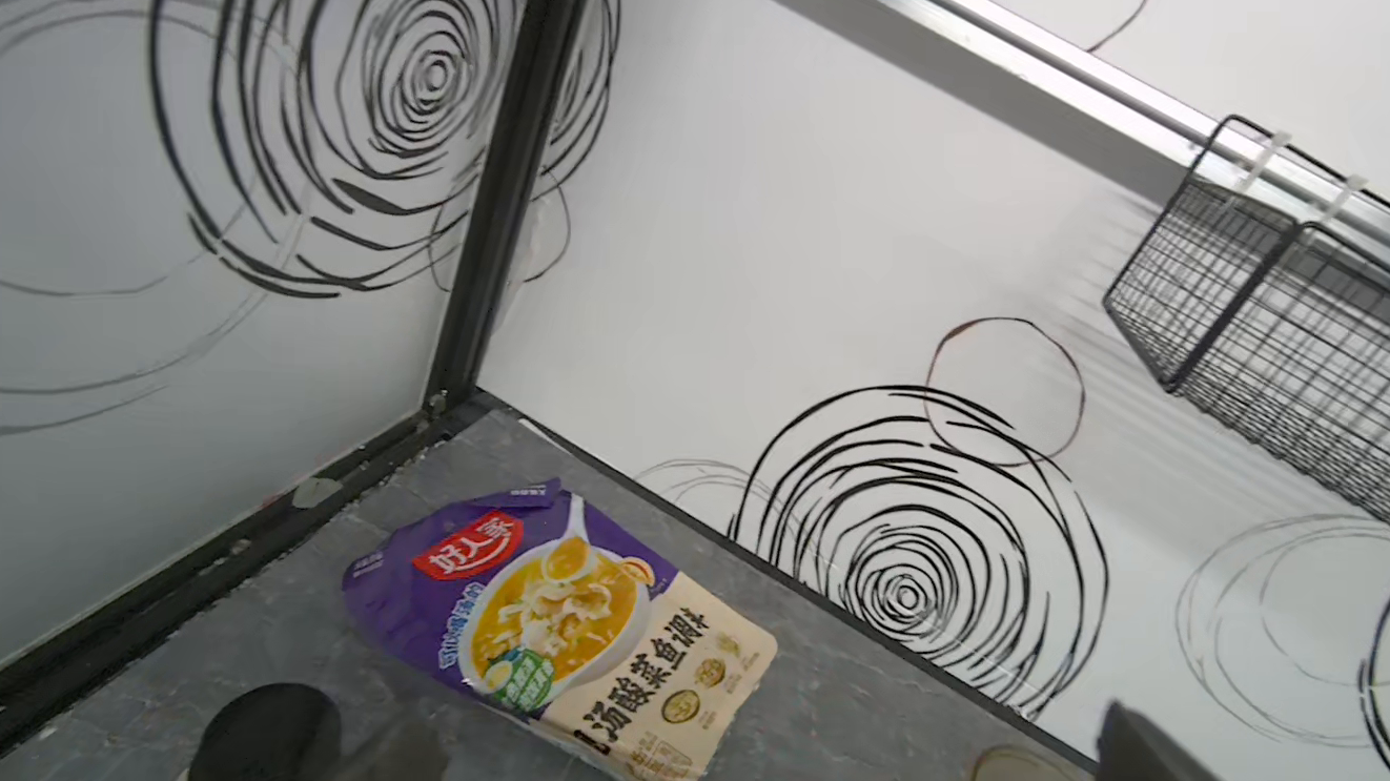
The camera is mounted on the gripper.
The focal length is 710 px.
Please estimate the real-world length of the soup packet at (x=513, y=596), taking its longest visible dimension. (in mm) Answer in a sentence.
A ruler laid along the soup packet at (x=513, y=596) would read about 232 mm.
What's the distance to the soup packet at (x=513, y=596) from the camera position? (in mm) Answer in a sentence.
The soup packet at (x=513, y=596) appears at a camera distance of 434 mm.
